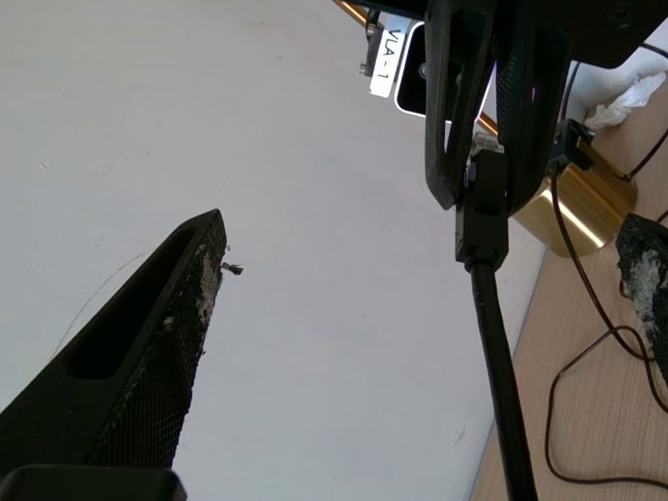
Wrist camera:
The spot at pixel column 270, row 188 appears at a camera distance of 48cm.
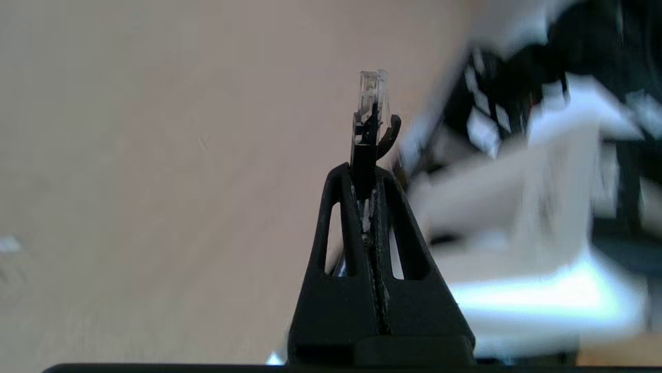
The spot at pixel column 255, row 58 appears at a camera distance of 35cm.
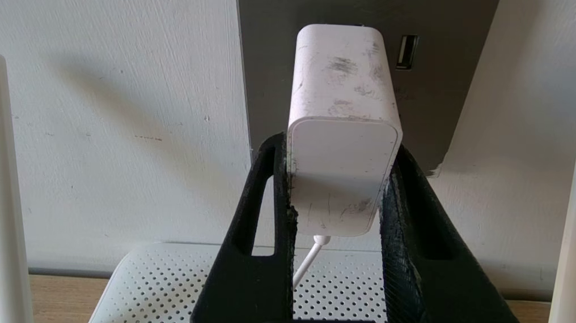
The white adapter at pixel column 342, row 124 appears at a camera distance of 10cm.
